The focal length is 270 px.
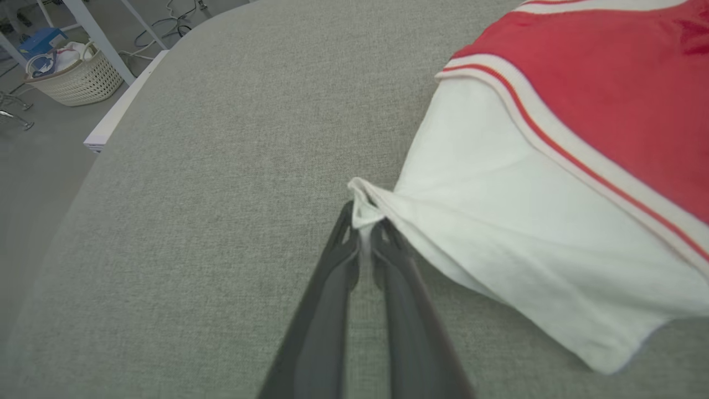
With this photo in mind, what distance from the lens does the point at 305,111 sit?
181 millimetres

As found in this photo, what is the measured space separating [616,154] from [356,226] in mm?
123

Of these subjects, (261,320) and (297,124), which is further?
(297,124)

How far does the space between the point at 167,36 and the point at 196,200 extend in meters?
1.375

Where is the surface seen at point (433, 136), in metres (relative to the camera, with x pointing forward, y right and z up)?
(0.130, 0.038, 0.026)

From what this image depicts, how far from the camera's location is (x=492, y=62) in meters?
0.142

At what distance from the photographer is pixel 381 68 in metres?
0.185

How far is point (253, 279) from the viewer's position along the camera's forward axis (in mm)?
133

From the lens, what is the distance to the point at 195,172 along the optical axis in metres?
0.179

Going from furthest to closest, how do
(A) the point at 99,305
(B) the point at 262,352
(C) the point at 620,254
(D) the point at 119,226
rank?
(D) the point at 119,226
(A) the point at 99,305
(B) the point at 262,352
(C) the point at 620,254

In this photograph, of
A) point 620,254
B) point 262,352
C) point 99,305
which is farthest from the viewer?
point 99,305

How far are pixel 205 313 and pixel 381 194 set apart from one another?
0.354ft

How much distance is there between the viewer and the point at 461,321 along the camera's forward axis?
108 millimetres

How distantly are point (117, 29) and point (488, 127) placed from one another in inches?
78.14

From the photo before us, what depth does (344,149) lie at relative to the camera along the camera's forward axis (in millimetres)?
158

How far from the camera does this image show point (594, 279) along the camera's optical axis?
0.299ft

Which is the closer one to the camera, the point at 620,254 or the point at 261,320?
the point at 620,254

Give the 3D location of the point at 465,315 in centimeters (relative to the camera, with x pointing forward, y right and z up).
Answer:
(10.9, 4.5, -5.1)

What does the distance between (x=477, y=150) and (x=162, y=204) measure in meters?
0.190

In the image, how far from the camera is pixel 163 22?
1262 millimetres

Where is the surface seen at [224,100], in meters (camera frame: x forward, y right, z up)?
(0.211, -0.102, 0.071)

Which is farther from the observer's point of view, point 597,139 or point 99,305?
point 99,305

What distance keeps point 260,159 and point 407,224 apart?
0.112 m
